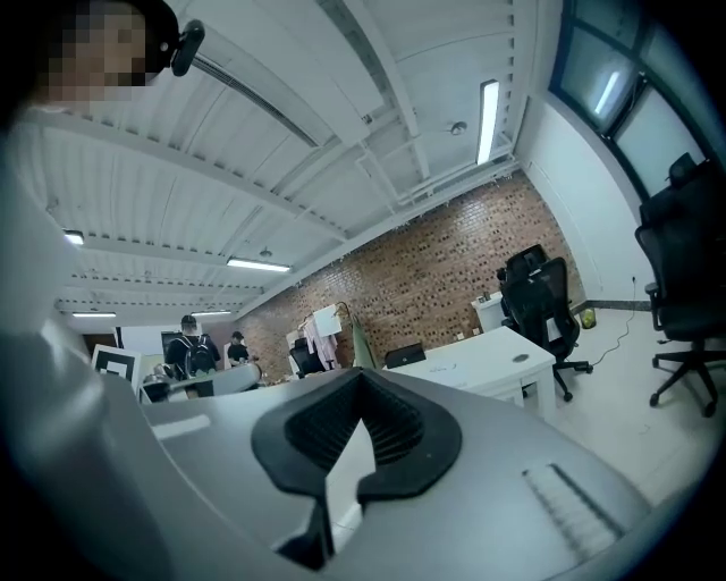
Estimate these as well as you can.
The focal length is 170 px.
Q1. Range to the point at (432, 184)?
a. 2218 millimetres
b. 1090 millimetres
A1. a

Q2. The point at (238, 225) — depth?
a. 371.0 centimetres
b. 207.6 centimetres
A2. b

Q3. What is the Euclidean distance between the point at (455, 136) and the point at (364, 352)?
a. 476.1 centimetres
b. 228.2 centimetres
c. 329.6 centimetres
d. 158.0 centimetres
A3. c

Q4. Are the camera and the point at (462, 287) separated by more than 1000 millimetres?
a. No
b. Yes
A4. b

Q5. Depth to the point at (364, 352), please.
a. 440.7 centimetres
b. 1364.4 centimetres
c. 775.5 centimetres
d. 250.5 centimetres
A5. d

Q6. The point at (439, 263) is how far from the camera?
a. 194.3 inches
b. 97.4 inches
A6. b

